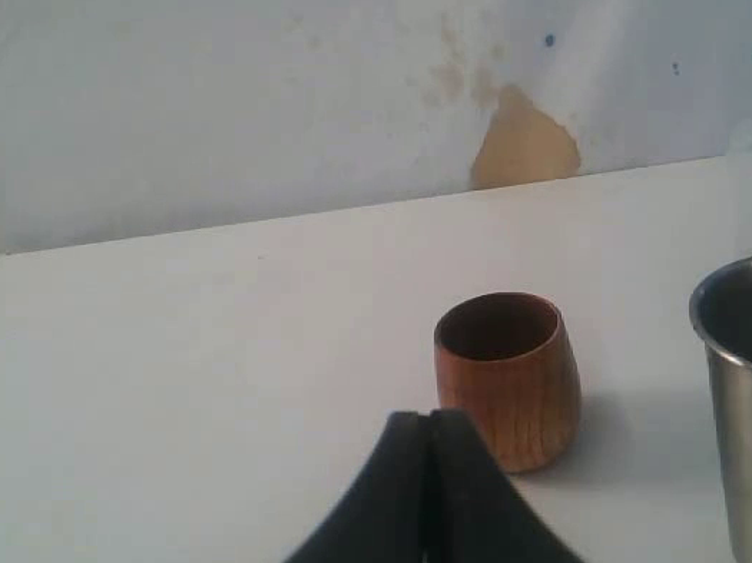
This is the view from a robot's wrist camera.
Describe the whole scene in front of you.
You are looking across a mostly bare white surface that meets a pale wall with a tan patch where the paint has come off. A reddish-brown rounded cup stands right of centre, and a silver metal cup is partly cut off at the right edge. A dark, pointed part of your gripper shows at the bottom.
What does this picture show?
A brown wooden-looking cup and part of a shiny metal cup stand on a white surface in front of a worn wall, with the dark tip of the gripper in the foreground.
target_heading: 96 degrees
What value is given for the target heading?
96 degrees
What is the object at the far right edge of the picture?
A silver metal cup
Could a parallel gripper set to 5 cm close around the brown cup at pixel column 507, row 377?
No
